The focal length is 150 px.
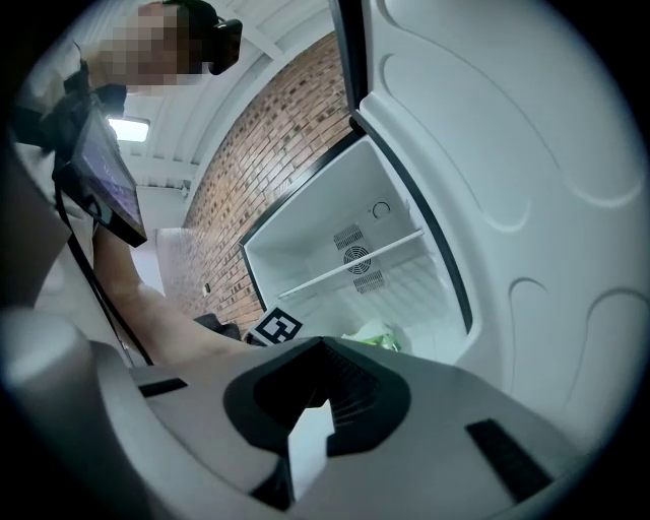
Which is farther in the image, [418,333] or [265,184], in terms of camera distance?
[265,184]

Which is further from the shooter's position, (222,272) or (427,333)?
(222,272)

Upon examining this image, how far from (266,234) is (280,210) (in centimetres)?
8.7

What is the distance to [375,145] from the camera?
173 mm

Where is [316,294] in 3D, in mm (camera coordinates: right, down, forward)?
(-18, 113, 478)

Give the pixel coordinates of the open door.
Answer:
(508, 152)

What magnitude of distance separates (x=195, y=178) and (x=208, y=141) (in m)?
0.431

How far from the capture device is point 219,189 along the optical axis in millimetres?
1014

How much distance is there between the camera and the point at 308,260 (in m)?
0.499

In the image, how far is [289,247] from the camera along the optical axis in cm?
45.4

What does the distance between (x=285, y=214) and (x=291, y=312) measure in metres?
0.246

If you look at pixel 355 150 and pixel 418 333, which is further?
pixel 418 333

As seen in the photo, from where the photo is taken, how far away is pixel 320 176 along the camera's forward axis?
0.226 meters

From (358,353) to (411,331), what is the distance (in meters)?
0.368

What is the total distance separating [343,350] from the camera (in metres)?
0.083

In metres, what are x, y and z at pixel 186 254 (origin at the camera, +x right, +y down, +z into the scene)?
(-1.826, -0.057, 1.655)

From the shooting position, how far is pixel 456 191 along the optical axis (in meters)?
0.074

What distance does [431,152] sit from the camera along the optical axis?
0.249 feet
